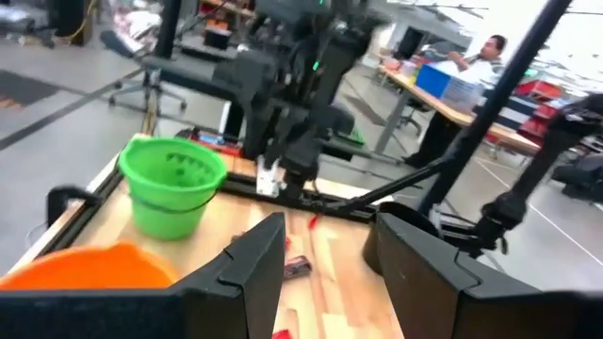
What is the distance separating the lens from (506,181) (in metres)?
4.147

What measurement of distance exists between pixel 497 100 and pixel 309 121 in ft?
1.716

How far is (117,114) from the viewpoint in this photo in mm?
2511

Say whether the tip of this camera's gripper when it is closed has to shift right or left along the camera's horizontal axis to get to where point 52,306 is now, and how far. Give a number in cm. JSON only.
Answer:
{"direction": "left", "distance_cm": 3.9}

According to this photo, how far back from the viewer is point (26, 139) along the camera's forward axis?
188.1cm

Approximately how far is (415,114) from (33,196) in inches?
155.54

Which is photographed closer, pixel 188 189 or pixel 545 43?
pixel 188 189

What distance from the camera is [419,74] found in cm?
272.1

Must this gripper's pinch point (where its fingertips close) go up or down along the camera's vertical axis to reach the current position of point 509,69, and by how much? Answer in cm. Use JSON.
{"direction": "up", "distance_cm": 23.6}

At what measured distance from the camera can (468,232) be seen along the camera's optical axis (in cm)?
92.2

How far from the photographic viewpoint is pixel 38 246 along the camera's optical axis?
436 millimetres

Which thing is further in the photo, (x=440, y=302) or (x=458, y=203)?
(x=458, y=203)

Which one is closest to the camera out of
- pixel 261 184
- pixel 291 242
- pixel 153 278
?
pixel 153 278

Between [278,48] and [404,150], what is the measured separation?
12.187ft

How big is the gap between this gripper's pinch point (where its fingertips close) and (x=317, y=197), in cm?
68.8

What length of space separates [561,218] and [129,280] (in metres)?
4.959

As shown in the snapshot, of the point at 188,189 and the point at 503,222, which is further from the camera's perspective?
the point at 503,222

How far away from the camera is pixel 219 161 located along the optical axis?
1.827 feet

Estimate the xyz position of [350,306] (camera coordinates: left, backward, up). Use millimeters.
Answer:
(-82, -545, -240)

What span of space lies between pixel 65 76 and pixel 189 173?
3.026 m

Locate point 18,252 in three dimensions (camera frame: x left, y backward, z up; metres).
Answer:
(1.199, -1.268, -0.336)

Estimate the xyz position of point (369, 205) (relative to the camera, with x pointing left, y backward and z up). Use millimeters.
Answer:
(-174, -813, -88)

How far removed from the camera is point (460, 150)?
715 millimetres

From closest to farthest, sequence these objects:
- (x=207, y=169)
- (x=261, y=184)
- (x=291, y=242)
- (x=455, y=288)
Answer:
(x=455, y=288), (x=207, y=169), (x=291, y=242), (x=261, y=184)

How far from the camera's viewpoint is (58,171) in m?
1.741

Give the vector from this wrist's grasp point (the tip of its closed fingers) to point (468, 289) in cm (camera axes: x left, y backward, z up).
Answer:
(-2.2, 5.1, -0.3)

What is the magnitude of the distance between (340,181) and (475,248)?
1926 millimetres
